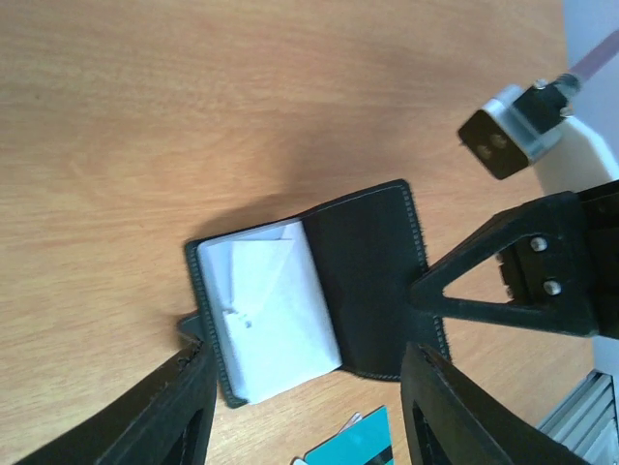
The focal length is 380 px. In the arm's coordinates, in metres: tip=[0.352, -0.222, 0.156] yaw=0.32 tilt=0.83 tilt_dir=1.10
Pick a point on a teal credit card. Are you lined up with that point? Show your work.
Teal credit card: at (364, 445)
Spot straight below the gripper: (151, 308)
Error right in the picture ≈ 0.166 m
Error up in the picture ≈ -0.117 m
Picture right, in the arm's axes = (cos(yaw), sin(yaw)) = (cos(0.32), sin(0.32)) = (0.949, 0.315)
Picture up, in the arm's axes = (-sin(yaw), cos(yaw)) = (-0.315, 0.949)
Move = error right × picture right + error up × picture up = 0.166 × (0.949, 0.315) + (-0.117) × (-0.315, 0.949) = (0.194, -0.059) m
Target = tip + move = (0.352, -0.222) + (0.194, -0.059) = (0.546, -0.281) m
Length of the move = √(0.194² + (-0.059)²) = 0.203 m
Lined up (within 0.02 m)? 0.203 ≥ 0.02, so no
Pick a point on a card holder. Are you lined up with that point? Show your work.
Card holder: at (364, 234)
Spot straight below the gripper: (151, 308)
Error right in the picture ≈ 0.089 m
Error up in the picture ≈ 0.042 m
Picture right, in the arm's axes = (cos(yaw), sin(yaw)) = (cos(0.32), sin(0.32)) = (0.949, 0.315)
Picture up, in the arm's axes = (-sin(yaw), cos(yaw)) = (-0.315, 0.949)
Move = error right × picture right + error up × picture up = 0.089 × (0.949, 0.315) + 0.042 × (-0.315, 0.949) = (0.071, 0.068) m
Target = tip + move = (0.352, -0.222) + (0.071, 0.068) = (0.423, -0.154) m
Length of the move = √(0.071² + 0.068²) = 0.098 m
Lined up (within 0.02 m)? 0.098 ≥ 0.02, so no
